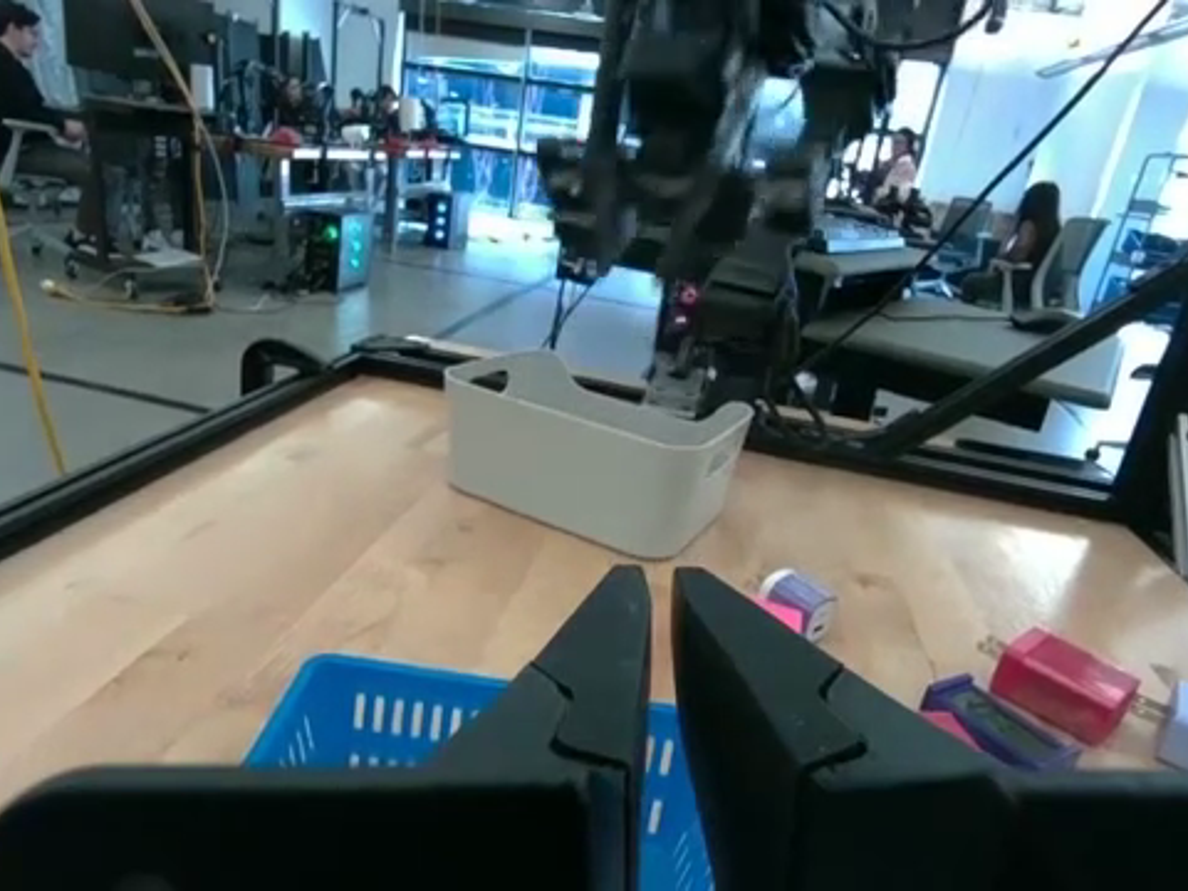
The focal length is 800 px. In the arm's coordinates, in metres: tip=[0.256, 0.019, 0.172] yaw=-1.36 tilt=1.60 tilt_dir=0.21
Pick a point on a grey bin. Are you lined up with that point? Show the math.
Grey bin: at (602, 451)
Where the gripper would land if lowered straight down: below the picture
Gap right in the picture ≈ 0.015 m
Gap up in the picture ≈ 0.376 m
Picture right, in the arm's axes = (cos(yaw), sin(yaw)) = (cos(-1.36), sin(-1.36)) = (0.209, -0.978)
Picture up, in the arm's axes = (-sin(yaw), cos(yaw)) = (0.978, 0.209)
Move = gap right × picture right + gap up × picture up = 0.015 × (0.209, -0.978) + 0.376 × (0.978, 0.209) = (0.371, 0.064) m
Target = tip + move = (0.256, 0.019) + (0.371, 0.064) = (0.627, 0.083) m
Length of the move = √(0.371² + 0.064²) = 0.376 m
Lined up (within 0.02 m)? 0.376 ≥ 0.02, so no
